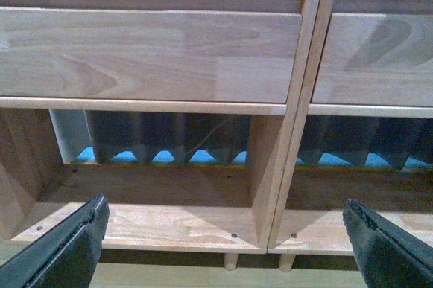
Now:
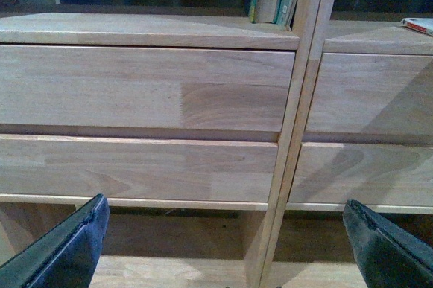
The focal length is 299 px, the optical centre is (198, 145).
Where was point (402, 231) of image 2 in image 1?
on the gripper
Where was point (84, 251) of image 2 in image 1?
on the gripper
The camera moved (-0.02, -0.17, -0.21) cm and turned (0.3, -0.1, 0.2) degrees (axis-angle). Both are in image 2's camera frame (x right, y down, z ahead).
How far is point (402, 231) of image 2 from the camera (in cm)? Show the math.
Match in image 1: it moves with the camera, so can't triangulate
Estimated depth ~ 8.3 cm
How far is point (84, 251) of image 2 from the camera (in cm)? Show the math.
Match in image 1: it moves with the camera, so can't triangulate
Estimated depth ~ 8.3 cm
